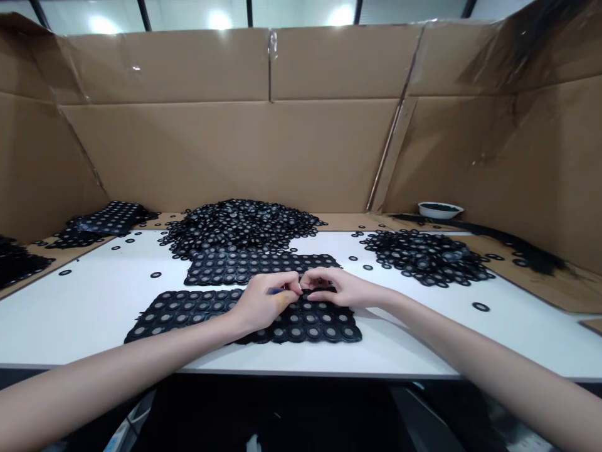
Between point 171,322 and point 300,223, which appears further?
point 300,223

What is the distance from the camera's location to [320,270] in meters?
0.314

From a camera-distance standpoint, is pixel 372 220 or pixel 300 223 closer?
pixel 300 223

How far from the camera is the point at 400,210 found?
0.762 meters

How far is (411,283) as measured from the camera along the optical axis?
39.1cm

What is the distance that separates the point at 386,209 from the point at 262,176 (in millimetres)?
465

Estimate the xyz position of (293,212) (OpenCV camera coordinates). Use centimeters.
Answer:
(-2.8, -5.9, 63.5)

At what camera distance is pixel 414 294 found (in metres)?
0.365

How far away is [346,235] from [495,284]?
0.292 metres

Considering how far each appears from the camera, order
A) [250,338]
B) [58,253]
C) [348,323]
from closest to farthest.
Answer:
[250,338] < [348,323] < [58,253]

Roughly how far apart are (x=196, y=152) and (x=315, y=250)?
1.733 feet

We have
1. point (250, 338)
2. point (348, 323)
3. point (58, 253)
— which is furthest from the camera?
point (58, 253)

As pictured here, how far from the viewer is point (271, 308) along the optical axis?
0.752 ft

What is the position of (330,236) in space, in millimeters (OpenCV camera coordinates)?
(78, 37, 565)

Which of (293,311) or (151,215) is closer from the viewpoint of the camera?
(293,311)

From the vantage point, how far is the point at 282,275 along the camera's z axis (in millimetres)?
266

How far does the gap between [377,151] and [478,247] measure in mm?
428

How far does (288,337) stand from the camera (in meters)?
0.252

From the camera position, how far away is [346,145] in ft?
2.039

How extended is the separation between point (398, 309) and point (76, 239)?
2.408 ft

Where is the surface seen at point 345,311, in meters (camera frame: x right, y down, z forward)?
(0.062, 0.166, 0.302)

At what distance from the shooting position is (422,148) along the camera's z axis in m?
0.655

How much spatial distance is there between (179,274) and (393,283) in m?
0.403
